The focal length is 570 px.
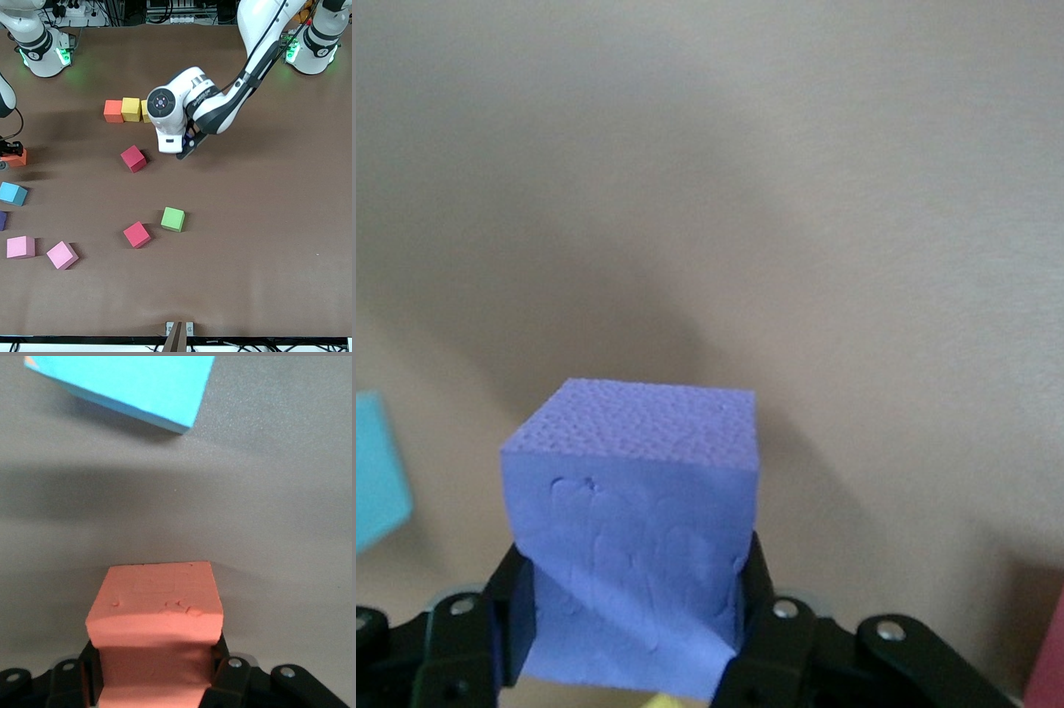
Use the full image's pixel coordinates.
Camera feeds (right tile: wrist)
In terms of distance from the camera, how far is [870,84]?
0.625 feet

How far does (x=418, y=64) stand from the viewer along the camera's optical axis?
22.0 cm

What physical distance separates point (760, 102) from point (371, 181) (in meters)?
0.167

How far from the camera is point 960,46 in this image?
183mm

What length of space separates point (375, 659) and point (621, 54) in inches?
7.74

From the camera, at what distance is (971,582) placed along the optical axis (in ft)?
0.721

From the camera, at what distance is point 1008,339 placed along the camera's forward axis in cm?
19.9

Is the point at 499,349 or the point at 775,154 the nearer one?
the point at 775,154

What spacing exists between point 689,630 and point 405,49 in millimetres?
236

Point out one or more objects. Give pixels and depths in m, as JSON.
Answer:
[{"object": "purple matte foam cube", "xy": [634, 517], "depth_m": 0.127}]

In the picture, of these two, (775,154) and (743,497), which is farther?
(775,154)

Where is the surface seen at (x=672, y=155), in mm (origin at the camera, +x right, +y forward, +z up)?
(-14, 208, 72)

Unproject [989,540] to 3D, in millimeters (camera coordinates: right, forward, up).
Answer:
(102, 215, -69)

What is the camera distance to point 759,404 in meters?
0.221

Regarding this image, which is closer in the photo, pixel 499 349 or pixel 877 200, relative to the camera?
pixel 877 200

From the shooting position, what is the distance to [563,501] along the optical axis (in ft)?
0.415

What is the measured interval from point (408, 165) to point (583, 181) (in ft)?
0.261

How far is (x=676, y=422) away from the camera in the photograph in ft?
0.479
